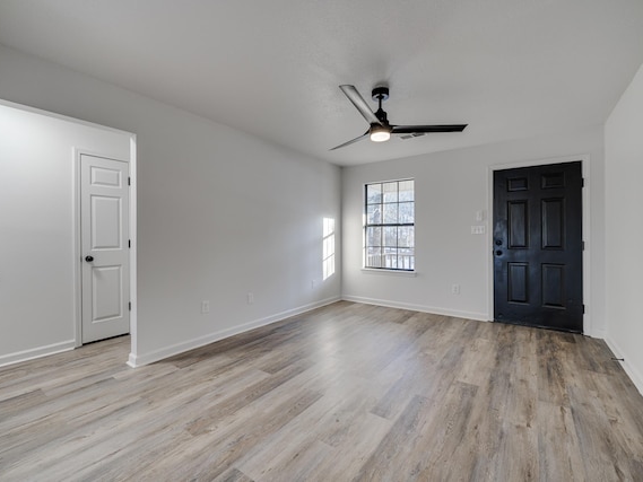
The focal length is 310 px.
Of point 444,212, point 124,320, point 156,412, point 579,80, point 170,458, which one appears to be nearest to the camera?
point 170,458

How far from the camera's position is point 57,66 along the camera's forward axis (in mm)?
2275

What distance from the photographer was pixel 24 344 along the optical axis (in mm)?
2882

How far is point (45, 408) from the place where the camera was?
2076mm

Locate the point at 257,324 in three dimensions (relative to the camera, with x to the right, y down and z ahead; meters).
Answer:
(-0.83, 1.08, 3.94)

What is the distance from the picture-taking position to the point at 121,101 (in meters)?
2.63

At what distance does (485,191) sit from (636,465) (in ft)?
10.9

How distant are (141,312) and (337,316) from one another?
256cm

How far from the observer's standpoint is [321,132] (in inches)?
147

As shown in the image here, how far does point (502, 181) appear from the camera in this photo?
417cm

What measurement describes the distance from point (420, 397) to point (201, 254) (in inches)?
98.0

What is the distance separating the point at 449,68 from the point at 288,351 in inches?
113

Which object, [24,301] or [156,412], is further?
[24,301]

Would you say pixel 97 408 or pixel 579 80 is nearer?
pixel 97 408

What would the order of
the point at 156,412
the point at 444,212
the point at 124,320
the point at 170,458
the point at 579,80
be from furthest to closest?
1. the point at 444,212
2. the point at 124,320
3. the point at 579,80
4. the point at 156,412
5. the point at 170,458

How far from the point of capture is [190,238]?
3.19m

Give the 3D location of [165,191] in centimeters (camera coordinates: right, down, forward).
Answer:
(-152, -48, 296)

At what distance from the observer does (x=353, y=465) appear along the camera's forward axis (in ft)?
5.19

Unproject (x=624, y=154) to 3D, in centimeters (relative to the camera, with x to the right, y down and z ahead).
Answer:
(272, -78, 279)

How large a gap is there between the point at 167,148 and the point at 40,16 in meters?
1.29

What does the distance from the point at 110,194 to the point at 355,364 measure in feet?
10.9

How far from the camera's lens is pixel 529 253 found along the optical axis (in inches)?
157
